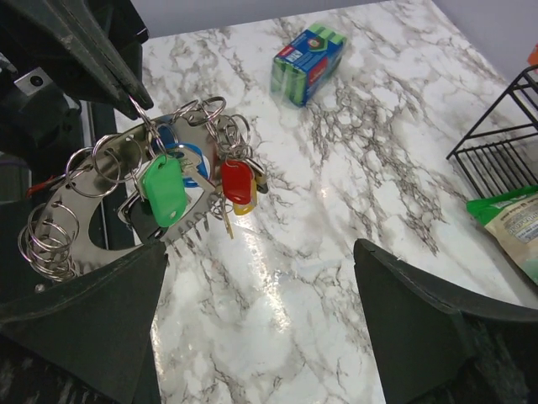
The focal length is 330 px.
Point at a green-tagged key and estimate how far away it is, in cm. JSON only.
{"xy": [163, 185], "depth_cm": 16.4}
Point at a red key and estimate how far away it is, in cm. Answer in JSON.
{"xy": [236, 172], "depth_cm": 20.3}
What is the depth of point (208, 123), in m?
0.179
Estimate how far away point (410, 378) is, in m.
0.089
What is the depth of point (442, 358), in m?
0.072
